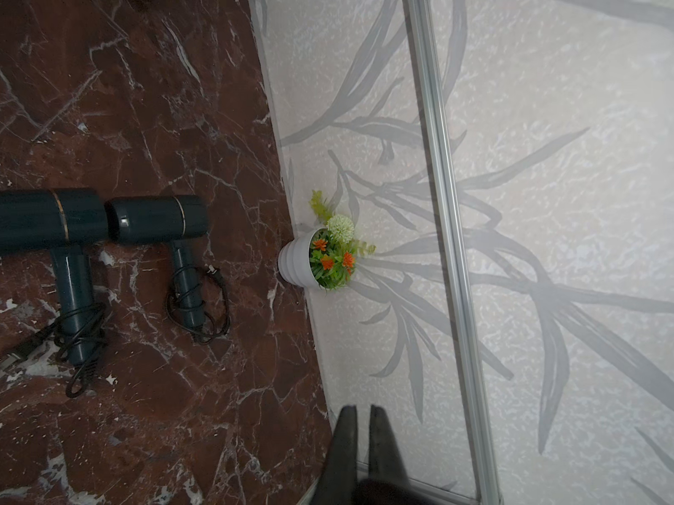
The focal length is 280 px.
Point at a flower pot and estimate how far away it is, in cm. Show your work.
Location: (293, 258)
Edges: (299, 285), (300, 236)
Size in the image = √((300 - 299)² + (285 - 236)²) = 49 px
True size ≈ 10.0 cm
Depth = focal length × true size / size in the image = 280 × 10.0 / 49 = 57.1 cm
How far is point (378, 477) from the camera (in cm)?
6.4
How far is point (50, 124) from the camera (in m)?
0.369
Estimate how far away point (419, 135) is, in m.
0.550
